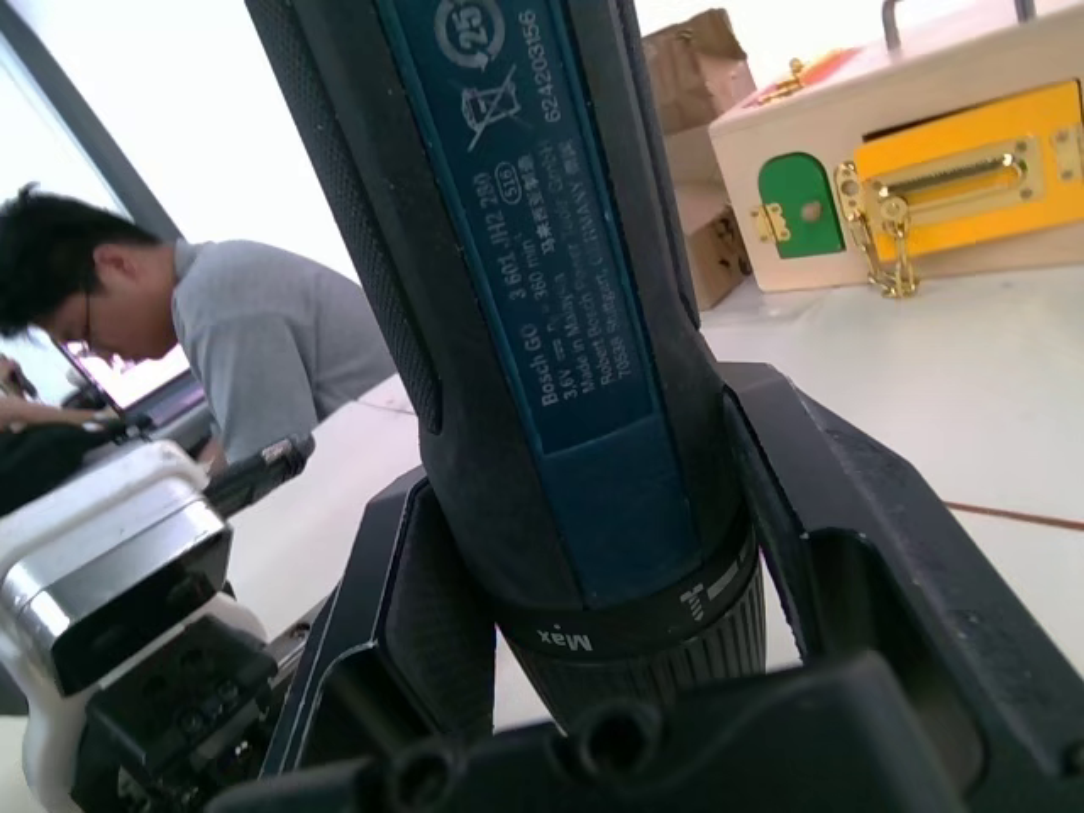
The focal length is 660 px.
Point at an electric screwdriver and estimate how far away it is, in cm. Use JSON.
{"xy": [492, 161], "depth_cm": 5.8}
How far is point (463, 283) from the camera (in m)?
0.06
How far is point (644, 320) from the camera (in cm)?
6.4
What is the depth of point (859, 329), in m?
0.37
